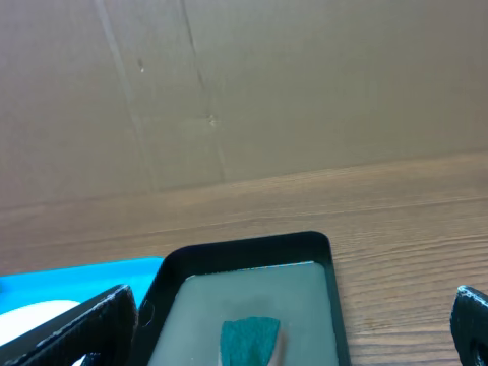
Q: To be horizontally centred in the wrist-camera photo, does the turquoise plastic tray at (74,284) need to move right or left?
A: right
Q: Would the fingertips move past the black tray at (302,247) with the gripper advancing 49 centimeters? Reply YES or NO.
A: YES
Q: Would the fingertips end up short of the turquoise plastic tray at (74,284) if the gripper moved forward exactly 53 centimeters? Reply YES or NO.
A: NO
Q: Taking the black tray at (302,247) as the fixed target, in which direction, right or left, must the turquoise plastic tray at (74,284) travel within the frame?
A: right
